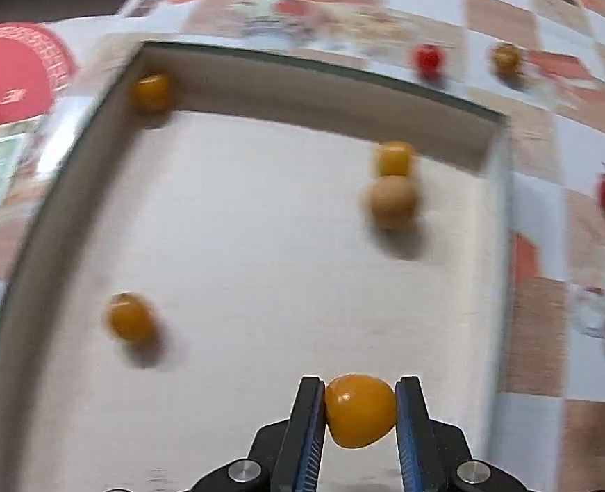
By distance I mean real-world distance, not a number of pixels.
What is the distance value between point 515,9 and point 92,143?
1.121 ft

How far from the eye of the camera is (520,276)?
0.667 feet

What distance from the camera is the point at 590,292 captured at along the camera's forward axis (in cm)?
20.0

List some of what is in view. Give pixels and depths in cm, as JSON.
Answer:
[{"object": "small yellow tomato", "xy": [360, 411], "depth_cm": 10.8}, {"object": "brown longan", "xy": [392, 201], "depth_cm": 18.8}, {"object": "white tray", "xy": [245, 249], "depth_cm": 20.0}]

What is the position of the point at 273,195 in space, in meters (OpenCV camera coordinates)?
(-0.015, -0.025, 0.213)

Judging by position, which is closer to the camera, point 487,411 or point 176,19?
point 487,411

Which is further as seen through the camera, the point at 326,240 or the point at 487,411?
the point at 326,240

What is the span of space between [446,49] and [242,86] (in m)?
0.147

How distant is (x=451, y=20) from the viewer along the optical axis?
28.3cm

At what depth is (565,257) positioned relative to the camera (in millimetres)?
209

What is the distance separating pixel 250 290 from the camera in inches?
7.56

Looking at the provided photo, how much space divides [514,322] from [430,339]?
0.161 ft

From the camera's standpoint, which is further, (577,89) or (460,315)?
(577,89)

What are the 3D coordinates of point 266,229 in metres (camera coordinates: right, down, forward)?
(-0.017, -0.008, 0.205)

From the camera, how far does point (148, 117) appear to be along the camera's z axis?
0.234 meters

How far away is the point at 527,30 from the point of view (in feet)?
0.944

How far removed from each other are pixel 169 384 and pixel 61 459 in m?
0.067

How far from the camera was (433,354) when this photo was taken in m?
0.182
